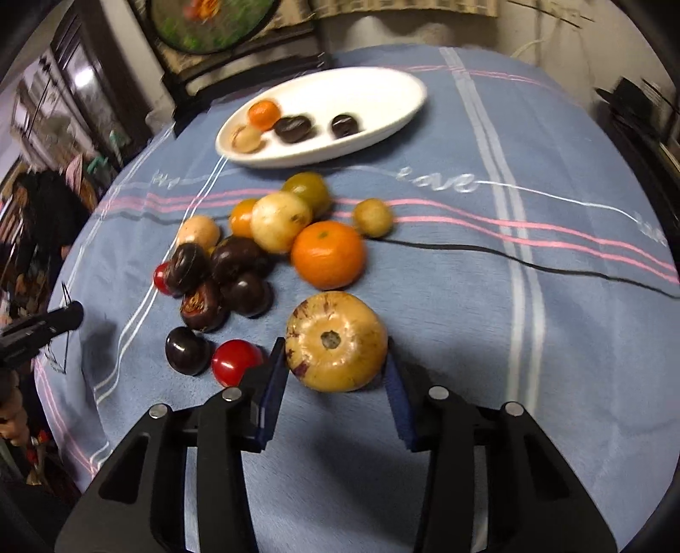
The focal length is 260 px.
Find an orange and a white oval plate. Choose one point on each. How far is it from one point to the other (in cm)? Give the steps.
Orange: pixel (329, 252), depth: about 14.8 cm
White oval plate: pixel (383, 98), depth: about 27.2 cm
Offset across the image: about 22.2 cm
Depth offset = 27.2 - 14.8 = 12.4 cm
Distance = sqrt(offset across the image^2 + depth offset^2) = sqrt(22.2^2 + 12.4^2) = 25.4 cm
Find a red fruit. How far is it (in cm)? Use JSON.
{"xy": [237, 356], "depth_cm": 13.6}
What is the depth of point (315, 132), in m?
0.264
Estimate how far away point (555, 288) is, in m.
0.122
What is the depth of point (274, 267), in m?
0.187
